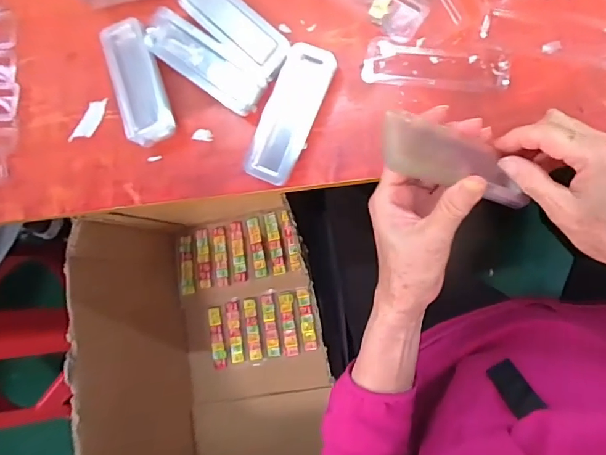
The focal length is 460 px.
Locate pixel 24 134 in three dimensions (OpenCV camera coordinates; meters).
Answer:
(-0.328, -0.109, 0.611)

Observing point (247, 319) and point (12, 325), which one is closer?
point (247, 319)

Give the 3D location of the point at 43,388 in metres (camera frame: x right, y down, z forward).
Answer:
(-0.625, 0.399, 1.209)

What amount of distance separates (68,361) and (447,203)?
659 millimetres

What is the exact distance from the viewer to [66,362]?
2.430 feet

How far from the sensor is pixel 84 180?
573 mm

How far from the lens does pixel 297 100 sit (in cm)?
47.1

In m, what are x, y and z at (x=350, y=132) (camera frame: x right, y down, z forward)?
(0.050, -0.095, 0.466)

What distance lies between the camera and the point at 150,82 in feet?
1.78

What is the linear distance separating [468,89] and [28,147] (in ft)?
1.69

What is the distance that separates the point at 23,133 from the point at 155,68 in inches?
7.63

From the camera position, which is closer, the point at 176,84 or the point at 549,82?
the point at 549,82

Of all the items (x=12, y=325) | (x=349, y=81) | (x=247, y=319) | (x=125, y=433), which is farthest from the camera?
(x=12, y=325)

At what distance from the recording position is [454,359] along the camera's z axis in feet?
1.55

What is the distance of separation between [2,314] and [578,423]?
5.330ft

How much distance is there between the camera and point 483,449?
1.059 feet

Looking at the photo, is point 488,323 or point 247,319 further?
point 247,319

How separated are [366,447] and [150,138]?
1.298ft

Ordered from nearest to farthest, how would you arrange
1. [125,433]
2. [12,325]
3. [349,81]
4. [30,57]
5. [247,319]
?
[349,81]
[30,57]
[125,433]
[247,319]
[12,325]

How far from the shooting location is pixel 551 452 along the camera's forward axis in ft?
0.91

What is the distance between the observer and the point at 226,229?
0.98 meters

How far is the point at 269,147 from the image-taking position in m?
0.48

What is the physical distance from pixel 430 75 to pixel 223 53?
0.727ft
